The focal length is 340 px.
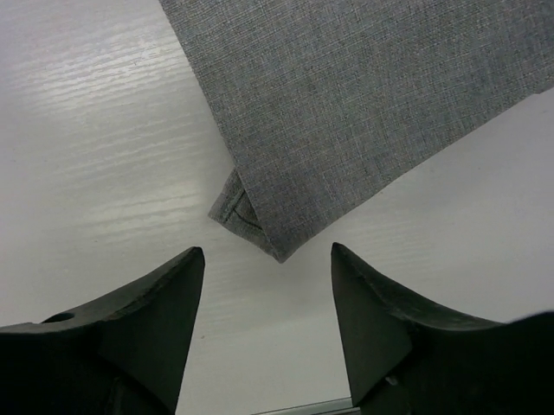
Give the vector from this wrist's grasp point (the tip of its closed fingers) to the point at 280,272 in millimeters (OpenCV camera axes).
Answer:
(6, 17, 46)

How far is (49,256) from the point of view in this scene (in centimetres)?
18.6

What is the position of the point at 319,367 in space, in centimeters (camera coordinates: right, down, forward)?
(2.7, 10.5, 22.6)

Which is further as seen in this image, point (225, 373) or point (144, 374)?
point (225, 373)

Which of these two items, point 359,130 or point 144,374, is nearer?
point 144,374

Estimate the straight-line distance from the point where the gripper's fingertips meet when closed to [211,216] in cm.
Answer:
4.6

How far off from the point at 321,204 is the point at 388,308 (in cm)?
10.2

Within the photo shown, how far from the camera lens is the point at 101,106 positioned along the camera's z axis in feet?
0.513

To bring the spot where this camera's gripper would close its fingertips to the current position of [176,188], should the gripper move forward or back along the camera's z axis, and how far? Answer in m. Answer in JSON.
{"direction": "forward", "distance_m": 0.024}

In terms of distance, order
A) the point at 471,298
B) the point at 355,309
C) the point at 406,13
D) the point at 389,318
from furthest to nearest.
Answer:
the point at 471,298 → the point at 406,13 → the point at 355,309 → the point at 389,318

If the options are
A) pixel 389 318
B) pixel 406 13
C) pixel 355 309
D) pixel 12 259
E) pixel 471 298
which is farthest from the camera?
pixel 471 298

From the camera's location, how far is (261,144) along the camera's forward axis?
166 mm

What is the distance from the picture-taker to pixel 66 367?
0.054 meters

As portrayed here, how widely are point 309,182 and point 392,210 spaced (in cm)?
4.8

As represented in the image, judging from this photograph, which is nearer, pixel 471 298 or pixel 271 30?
pixel 271 30

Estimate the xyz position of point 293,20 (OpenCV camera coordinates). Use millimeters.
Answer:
(6, -81, 145)

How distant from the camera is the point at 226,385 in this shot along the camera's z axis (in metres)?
0.230

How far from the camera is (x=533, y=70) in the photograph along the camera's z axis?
0.155 metres

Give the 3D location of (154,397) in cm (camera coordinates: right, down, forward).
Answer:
(-3.3, 5.0, 8.9)

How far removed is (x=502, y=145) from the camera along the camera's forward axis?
17.1 cm

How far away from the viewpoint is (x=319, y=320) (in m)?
0.210

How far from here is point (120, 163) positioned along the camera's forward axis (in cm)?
16.7

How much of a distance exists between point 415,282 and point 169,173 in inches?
5.99

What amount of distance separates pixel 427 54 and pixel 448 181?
6.4 centimetres

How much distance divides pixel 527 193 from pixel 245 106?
156 mm

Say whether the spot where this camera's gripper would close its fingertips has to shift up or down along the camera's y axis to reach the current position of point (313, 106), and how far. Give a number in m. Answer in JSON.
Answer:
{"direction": "up", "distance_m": 0.068}
